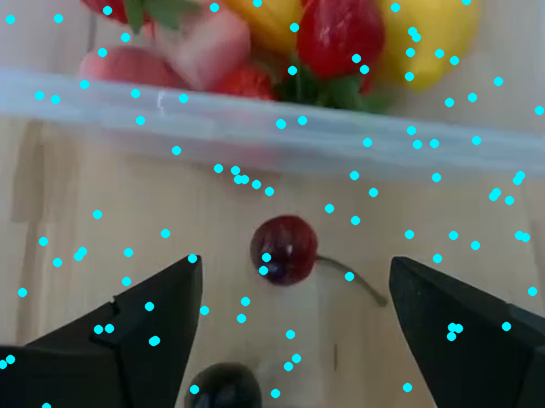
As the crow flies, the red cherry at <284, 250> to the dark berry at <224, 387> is 0.04 meters.
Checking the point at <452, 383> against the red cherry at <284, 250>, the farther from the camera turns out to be the red cherry at <284, 250>.
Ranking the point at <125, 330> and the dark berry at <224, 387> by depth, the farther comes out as the dark berry at <224, 387>.
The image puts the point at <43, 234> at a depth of 0.13 meters.
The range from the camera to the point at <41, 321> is 0.12 meters.
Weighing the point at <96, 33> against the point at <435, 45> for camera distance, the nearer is the point at <435, 45>.
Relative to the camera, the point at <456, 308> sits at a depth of 0.08 meters.
